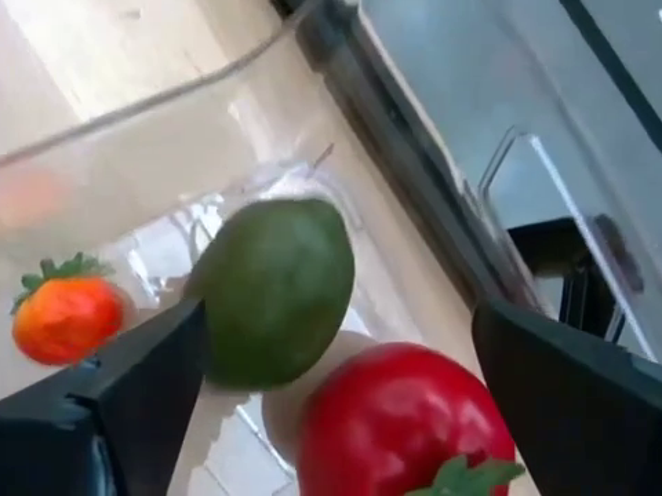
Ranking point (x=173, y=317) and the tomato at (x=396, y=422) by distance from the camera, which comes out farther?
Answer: tomato at (x=396, y=422)
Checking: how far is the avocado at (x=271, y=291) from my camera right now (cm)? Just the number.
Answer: 12.3
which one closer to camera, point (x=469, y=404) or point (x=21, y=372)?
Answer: point (x=469, y=404)
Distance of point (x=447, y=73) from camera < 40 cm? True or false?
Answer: true
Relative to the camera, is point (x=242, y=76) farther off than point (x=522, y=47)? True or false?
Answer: false
